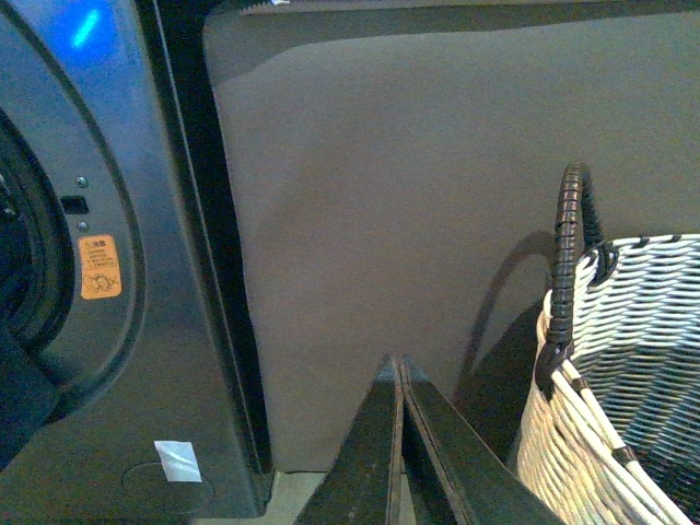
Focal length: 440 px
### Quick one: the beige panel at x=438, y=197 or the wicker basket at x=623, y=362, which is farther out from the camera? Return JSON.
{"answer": "wicker basket"}

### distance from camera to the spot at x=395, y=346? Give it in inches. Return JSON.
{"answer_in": 17.5}

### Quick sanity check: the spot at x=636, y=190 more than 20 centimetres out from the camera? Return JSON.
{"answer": true}

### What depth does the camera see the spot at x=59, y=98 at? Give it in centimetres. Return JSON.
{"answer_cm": 30.7}

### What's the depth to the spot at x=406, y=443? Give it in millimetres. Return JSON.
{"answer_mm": 87}

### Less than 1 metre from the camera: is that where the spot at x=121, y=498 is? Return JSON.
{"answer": true}

